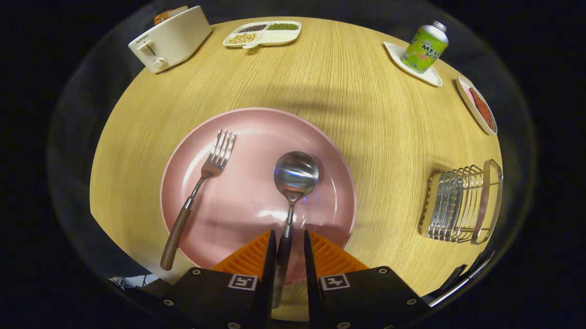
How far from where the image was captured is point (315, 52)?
0.24m

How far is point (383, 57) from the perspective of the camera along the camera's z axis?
0.24 meters

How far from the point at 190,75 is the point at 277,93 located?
19.6 centimetres

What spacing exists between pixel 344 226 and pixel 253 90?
0.752 feet

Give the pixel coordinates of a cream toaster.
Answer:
[169,39]

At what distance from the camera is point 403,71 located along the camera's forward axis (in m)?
0.23

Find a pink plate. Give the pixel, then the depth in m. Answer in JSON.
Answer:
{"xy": [246, 195], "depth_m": 0.174}

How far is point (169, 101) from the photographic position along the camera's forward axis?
21.7 cm

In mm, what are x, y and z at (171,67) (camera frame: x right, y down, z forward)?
(-287, -267, 247)

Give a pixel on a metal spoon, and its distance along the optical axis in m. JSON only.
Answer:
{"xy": [295, 172], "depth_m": 0.147}

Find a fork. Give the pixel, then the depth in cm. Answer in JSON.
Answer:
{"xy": [212, 168], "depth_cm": 17.3}

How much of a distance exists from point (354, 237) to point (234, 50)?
0.42 meters

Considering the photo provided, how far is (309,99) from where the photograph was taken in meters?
0.21

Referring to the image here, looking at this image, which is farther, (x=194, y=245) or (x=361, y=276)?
(x=194, y=245)

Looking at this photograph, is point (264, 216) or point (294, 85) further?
point (294, 85)

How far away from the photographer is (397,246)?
158 mm

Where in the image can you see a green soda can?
(424, 47)

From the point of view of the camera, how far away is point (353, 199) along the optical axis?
146 mm

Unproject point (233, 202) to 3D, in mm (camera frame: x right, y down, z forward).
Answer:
(-66, 49, 171)

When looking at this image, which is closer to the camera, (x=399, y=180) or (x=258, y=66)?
(x=399, y=180)

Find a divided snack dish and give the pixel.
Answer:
[262,33]

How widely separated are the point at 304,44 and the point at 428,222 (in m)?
0.40

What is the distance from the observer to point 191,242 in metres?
0.14
